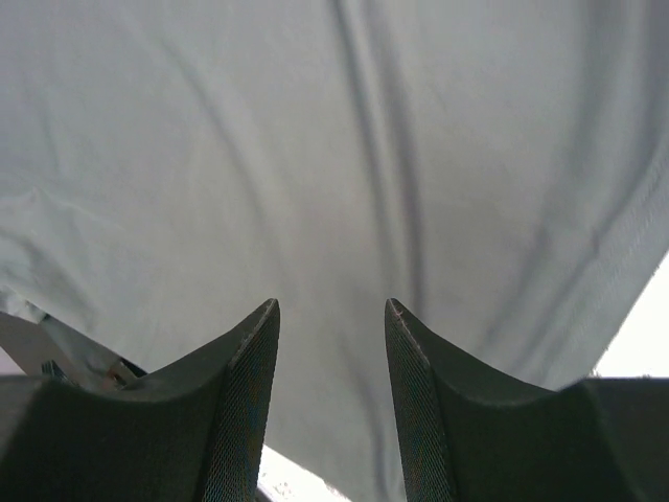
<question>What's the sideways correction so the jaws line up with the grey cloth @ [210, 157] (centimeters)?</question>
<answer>7.5 cm to the left.</answer>
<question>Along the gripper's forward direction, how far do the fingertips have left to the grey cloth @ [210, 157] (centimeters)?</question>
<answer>Approximately 12.4 cm.</answer>
